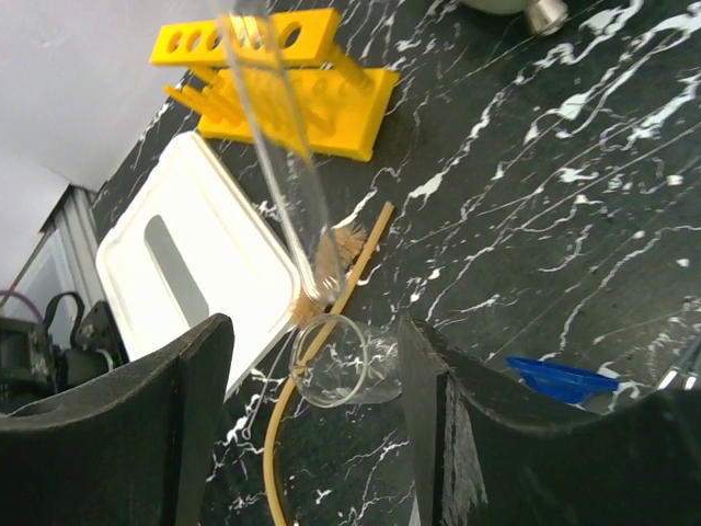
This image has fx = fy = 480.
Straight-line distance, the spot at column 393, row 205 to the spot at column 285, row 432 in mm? 203 millimeters
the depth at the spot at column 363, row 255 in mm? 376 millimeters
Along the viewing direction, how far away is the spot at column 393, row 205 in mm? 377 millimeters
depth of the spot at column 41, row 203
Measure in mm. 680 millimeters
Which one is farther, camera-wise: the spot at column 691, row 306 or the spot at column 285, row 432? the spot at column 285, row 432
